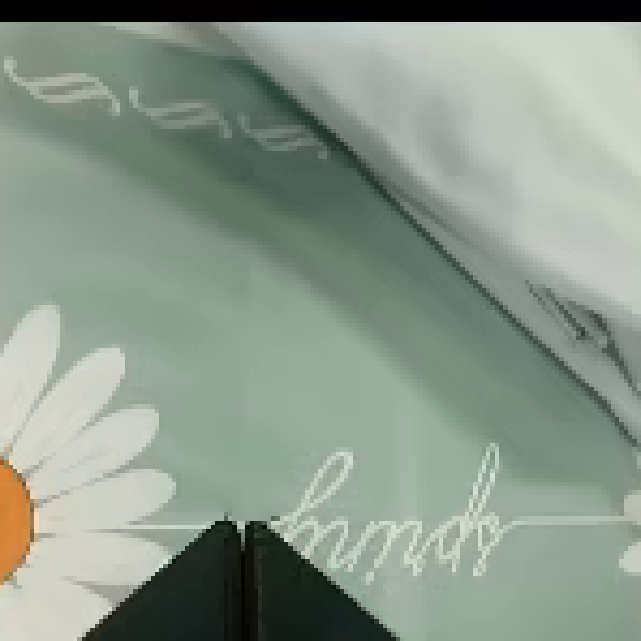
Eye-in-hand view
Q: how far apart the surface at [6, 66] and the surface at [75, 333]
1) 9.9 cm 2) 7.0 cm
A: 2)
Q: How far off is the surface at [161, 462] from whoever took this picture?
1) 4.7 cm 2) 15.6 cm 3) 28.4 cm 4) 8.5 cm
A: 3)
Q: Of the surface at [169, 462] and the surface at [423, 286], which one is farther from the camera?
1) the surface at [169, 462] 2) the surface at [423, 286]
A: 2)
Q: depth check: the surface at [75, 333] beyond the surface at [333, 135]?
1) No 2) Yes
A: 1)
Q: What is the Euclidean distance between the surface at [423, 286] and the surface at [169, 462]?
1) 10.8 cm 2) 23.2 cm 3) 5.0 cm
A: 1)
Q: Depth of the surface at [6, 66] from the viewer?
1) 44.9 cm 2) 15.6 cm 3) 26.4 cm
A: 3)
